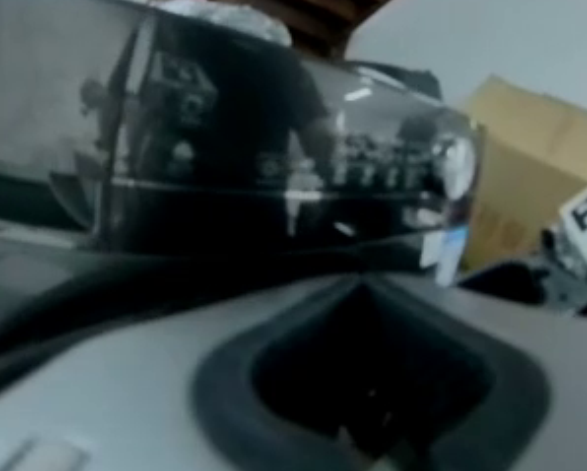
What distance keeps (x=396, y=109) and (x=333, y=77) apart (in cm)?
6.6

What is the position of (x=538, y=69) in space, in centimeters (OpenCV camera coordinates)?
(116.3, -71.1, 94.3)

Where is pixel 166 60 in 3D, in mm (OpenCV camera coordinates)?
(-69, -83, 131)

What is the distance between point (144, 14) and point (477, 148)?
1.118 feet

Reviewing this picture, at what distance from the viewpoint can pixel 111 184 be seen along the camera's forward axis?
0.150 metres

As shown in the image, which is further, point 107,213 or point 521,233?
point 521,233

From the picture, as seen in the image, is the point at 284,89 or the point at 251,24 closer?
the point at 284,89

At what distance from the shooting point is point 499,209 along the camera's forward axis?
70.0 centimetres

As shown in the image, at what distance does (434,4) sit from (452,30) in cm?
23.5

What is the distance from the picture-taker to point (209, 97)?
147 millimetres

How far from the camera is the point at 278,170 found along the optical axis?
183mm

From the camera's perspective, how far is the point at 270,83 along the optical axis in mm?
156

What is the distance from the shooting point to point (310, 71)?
0.162 m

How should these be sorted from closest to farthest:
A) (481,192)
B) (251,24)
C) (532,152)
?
(532,152) < (481,192) < (251,24)

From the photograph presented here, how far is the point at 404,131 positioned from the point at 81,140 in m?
0.219

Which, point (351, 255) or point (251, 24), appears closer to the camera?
point (351, 255)

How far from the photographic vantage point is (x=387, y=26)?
161.5cm

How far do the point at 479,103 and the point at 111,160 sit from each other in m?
0.924

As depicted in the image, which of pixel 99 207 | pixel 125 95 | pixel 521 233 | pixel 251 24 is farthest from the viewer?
pixel 251 24

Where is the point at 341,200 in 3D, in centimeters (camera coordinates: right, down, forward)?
(3.5, -2.5, 21.6)

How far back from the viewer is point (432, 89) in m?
1.166

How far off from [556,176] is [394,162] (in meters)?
0.631

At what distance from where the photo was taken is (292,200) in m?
0.197
